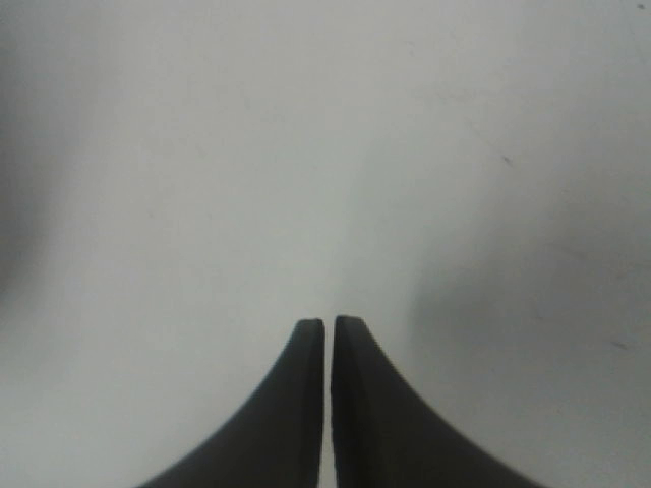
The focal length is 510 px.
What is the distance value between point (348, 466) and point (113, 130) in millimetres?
204

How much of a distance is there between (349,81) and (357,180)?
0.043 metres

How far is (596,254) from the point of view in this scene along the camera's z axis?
0.191 m

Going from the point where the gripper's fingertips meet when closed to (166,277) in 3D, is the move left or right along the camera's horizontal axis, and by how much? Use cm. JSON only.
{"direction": "left", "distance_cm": 7.1}

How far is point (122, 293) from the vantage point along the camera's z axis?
23.3 centimetres

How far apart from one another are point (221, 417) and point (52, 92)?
17.8 centimetres

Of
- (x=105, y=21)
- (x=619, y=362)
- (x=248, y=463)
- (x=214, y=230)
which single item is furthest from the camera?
(x=105, y=21)

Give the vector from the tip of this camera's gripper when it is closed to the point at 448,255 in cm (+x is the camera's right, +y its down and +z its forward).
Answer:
(4.8, -1.9, 8.1)

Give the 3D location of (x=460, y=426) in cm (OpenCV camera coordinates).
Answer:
(5.1, 7.7, 19.6)

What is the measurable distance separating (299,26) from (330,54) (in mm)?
20

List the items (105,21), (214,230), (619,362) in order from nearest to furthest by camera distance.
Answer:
1. (619,362)
2. (214,230)
3. (105,21)

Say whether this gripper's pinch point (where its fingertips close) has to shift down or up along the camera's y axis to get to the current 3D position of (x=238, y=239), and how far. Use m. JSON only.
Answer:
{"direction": "up", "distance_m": 0.025}

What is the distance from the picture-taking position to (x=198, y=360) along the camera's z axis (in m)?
0.220

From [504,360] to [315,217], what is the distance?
0.093m

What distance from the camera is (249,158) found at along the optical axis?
225 millimetres

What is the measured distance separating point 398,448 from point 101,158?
21.9 cm

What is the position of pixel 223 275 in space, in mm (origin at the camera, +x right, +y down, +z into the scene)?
(-45, 22, 221)

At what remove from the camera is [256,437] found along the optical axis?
0.071 meters

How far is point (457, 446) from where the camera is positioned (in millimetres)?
69

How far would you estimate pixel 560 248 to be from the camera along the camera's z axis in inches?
7.62

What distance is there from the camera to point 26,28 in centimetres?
26.4

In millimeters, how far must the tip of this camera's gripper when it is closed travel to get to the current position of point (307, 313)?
92

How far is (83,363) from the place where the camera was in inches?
9.21

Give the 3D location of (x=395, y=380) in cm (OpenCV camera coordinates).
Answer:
(1.2, 2.7, 8.8)

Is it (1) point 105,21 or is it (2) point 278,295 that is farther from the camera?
(1) point 105,21
